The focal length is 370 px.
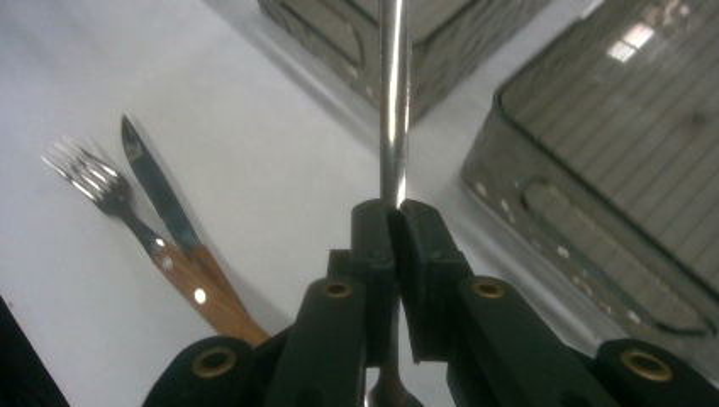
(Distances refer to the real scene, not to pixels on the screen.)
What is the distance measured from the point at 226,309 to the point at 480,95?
0.642 feet

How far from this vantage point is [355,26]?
179mm

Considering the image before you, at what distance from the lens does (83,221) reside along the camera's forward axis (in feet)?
0.739

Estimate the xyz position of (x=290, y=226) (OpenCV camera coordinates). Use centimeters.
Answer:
(-4.0, 1.3, 21.7)

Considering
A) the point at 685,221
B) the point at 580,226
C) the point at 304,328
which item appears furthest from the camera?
the point at 685,221

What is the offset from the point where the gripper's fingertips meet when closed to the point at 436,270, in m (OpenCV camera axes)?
(0.007, 0.007, -0.039)

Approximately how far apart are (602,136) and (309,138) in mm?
179

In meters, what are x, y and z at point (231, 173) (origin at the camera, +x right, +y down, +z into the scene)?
(-0.079, -0.019, 0.230)

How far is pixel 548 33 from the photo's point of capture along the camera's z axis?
0.247 metres

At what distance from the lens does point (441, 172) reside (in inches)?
8.73

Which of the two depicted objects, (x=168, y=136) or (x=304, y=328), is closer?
(x=304, y=328)

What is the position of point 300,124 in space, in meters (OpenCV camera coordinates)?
(-0.037, -0.051, 0.237)

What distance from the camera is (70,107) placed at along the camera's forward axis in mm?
252

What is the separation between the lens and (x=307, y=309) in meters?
0.065

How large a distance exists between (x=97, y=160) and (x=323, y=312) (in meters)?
0.243

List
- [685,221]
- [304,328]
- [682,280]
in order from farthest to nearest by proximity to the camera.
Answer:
[685,221] > [682,280] > [304,328]

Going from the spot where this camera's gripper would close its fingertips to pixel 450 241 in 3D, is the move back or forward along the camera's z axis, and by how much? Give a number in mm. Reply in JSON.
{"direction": "back", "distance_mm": 32}

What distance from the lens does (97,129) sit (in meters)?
0.245

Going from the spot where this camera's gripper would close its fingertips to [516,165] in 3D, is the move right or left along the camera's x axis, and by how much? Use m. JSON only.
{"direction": "right", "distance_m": 0.059}

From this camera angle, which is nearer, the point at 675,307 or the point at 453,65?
the point at 675,307

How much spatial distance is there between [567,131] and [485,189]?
0.074 metres

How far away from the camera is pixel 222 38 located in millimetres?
262

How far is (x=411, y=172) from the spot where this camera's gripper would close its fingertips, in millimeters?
116

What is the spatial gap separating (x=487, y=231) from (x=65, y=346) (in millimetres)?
244

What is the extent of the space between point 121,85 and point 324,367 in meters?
0.280

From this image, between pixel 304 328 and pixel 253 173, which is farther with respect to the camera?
pixel 253 173

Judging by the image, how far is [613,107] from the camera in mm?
226
